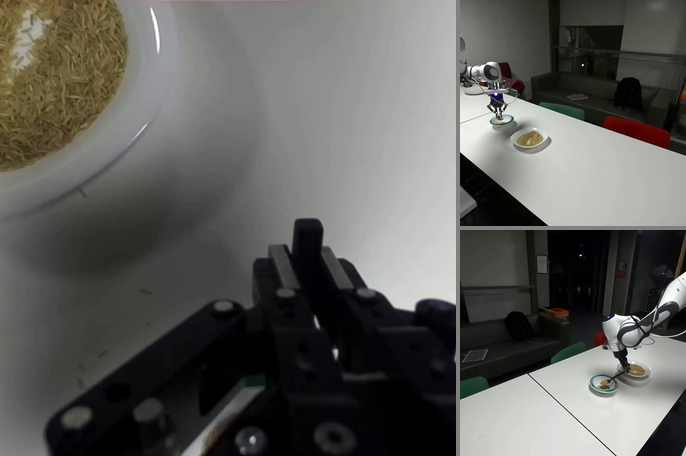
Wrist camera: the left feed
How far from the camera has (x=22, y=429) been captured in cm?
26.9

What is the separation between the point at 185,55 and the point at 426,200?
0.622ft

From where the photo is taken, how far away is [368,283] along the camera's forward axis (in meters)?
0.286

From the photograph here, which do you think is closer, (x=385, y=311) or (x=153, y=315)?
(x=385, y=311)

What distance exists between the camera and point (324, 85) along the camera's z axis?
296 millimetres

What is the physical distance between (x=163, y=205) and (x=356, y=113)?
0.144m

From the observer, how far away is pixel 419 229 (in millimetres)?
291

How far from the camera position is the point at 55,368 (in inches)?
10.73

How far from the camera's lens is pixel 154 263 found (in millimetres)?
281

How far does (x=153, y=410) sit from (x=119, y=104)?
225mm

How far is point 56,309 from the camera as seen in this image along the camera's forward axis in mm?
276

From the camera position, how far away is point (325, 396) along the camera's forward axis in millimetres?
82

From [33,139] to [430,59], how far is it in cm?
26.9

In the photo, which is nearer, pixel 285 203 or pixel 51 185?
pixel 51 185

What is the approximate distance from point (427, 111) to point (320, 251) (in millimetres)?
193

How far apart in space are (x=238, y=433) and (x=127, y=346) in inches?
8.30

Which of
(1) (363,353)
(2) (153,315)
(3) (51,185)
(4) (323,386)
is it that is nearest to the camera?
(4) (323,386)

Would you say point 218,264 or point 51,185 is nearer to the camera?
point 51,185

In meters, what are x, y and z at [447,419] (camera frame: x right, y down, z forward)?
(0.037, 0.033, 0.074)

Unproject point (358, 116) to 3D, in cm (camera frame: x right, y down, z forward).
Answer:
(8.8, -7.6, 29.5)

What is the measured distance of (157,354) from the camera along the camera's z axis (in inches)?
3.99

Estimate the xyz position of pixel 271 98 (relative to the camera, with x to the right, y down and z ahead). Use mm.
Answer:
(29, -88, 293)

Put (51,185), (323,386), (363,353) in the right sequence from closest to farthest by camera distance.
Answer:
(323,386) < (363,353) < (51,185)
